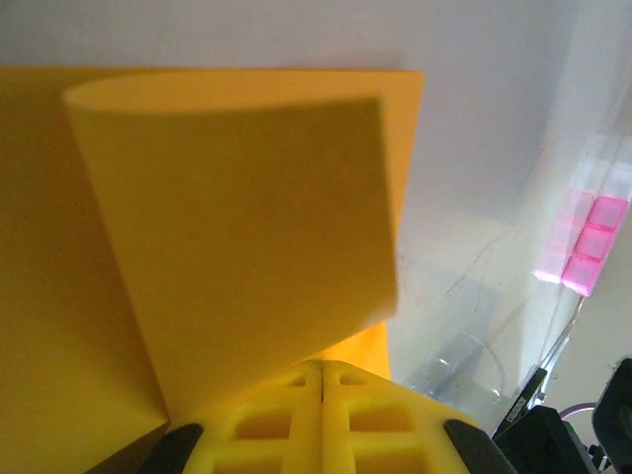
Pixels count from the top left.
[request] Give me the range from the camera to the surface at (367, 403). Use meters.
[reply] 0.071 m
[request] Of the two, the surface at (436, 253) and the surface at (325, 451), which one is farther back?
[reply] the surface at (436, 253)
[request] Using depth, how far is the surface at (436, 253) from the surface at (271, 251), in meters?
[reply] 0.071 m
